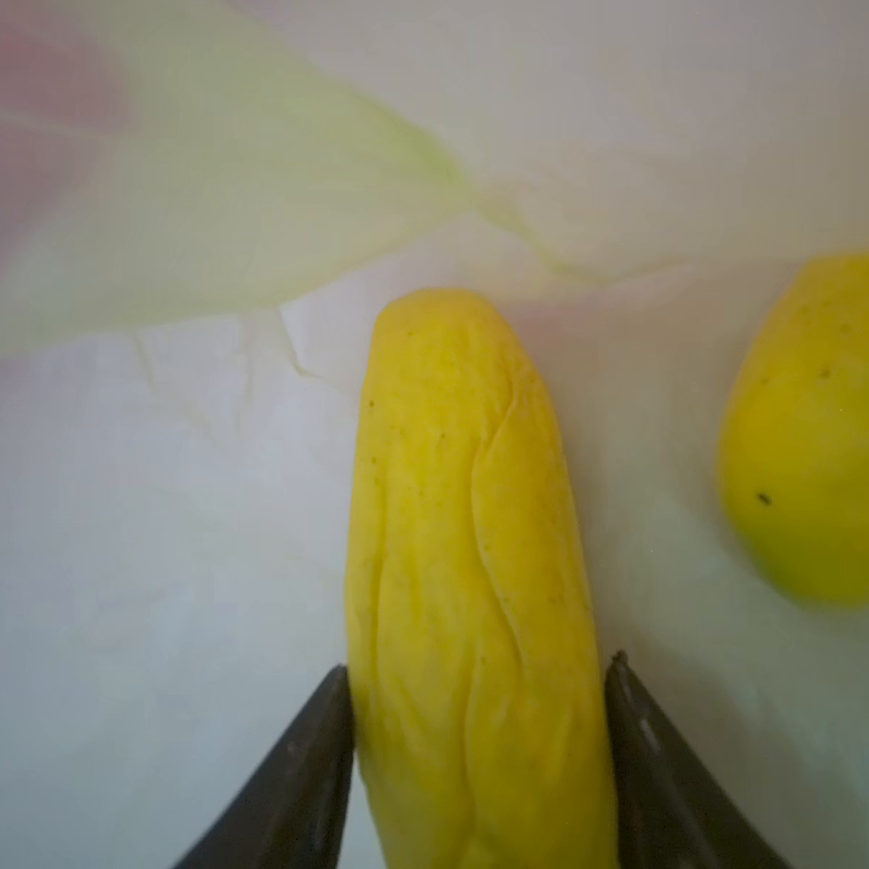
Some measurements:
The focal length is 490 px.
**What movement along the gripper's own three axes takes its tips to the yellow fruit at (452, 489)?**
Left: 3 mm, up: 37 mm, forward: 11 mm

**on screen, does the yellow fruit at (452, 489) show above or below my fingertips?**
Above

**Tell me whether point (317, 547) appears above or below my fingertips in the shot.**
Above

